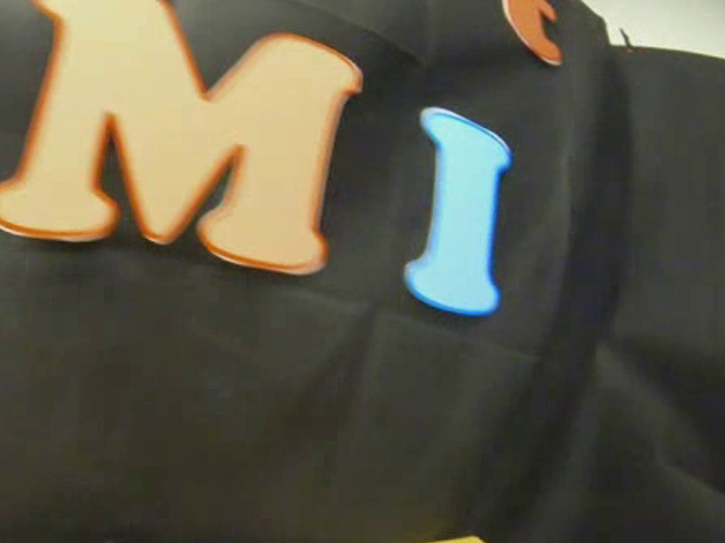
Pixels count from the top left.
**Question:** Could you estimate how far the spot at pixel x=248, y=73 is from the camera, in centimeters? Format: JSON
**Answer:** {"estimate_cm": 48.8}

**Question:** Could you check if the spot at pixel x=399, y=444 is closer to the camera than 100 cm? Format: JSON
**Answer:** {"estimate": true}

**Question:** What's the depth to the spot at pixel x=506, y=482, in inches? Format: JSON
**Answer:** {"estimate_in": 29.6}

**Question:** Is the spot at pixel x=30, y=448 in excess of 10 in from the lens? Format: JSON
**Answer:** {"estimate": true}

